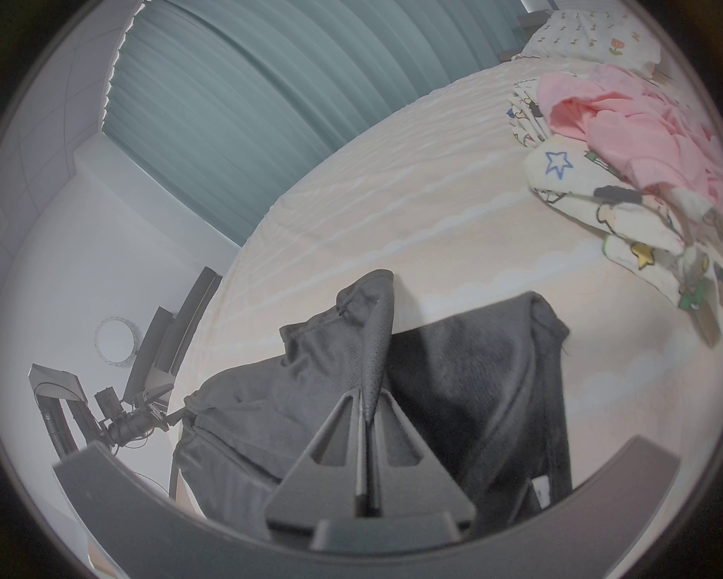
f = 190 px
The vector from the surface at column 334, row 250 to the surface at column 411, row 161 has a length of 8 in.
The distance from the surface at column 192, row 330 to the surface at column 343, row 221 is 85 in.
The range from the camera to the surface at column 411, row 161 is 11 in.
